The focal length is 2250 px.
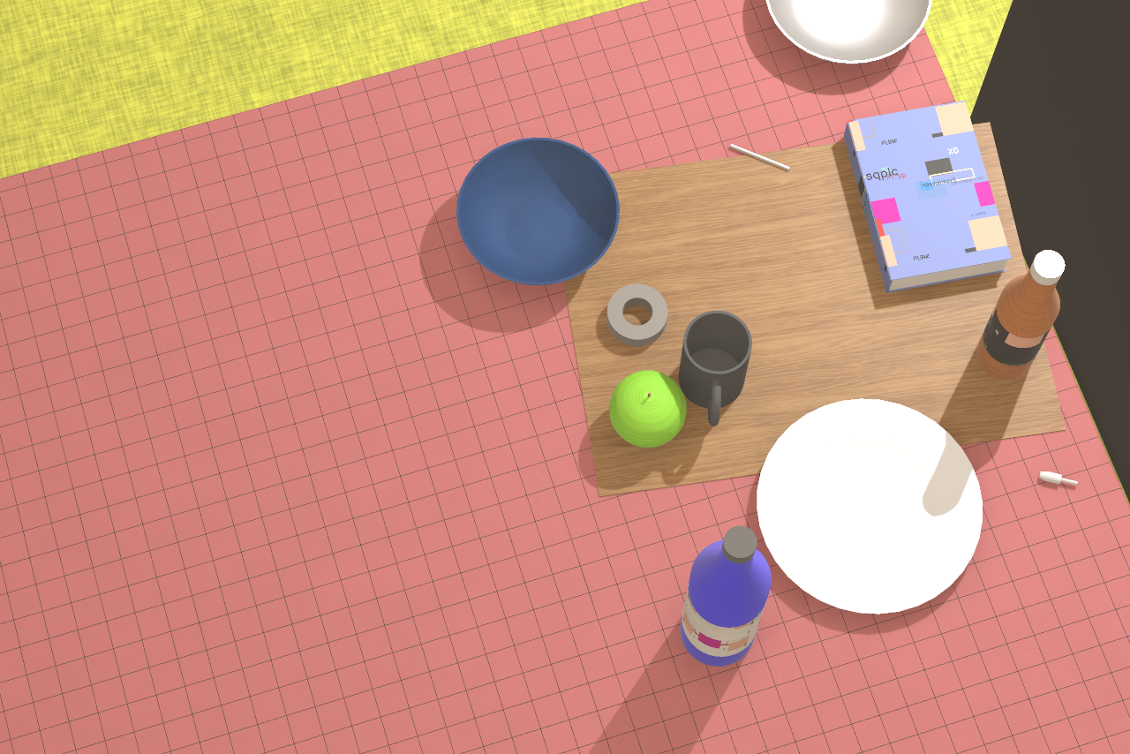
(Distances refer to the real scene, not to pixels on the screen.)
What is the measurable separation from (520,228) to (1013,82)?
2.762ft

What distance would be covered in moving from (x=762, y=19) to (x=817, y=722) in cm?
80.3

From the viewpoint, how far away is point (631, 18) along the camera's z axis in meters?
2.54

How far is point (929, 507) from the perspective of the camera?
2323mm

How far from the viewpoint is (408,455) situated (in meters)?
2.35

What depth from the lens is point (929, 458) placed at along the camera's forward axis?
2336mm

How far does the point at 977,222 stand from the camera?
2.41m

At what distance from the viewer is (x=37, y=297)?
241.1 centimetres

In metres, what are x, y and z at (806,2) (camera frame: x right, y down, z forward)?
(0.273, -0.423, 2.542)

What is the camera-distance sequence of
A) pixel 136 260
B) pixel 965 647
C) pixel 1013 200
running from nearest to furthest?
pixel 965 647 < pixel 136 260 < pixel 1013 200

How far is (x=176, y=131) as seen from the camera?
8.150 ft

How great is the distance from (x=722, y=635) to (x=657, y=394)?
27.5cm

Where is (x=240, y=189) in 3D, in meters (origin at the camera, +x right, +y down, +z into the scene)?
(-0.354, -0.205, 2.459)

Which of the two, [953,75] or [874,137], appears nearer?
[874,137]

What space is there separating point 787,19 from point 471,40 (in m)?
0.80

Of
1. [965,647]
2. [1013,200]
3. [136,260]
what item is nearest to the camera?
[965,647]

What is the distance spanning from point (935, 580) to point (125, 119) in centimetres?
145.1

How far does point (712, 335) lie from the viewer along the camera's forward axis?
2354mm

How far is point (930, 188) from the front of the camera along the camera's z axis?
242.2cm

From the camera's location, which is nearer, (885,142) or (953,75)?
(885,142)

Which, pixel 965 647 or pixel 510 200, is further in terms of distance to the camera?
pixel 510 200

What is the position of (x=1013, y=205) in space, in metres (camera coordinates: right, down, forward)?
(0.614, -0.235, 3.084)

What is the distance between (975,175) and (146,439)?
0.93 m
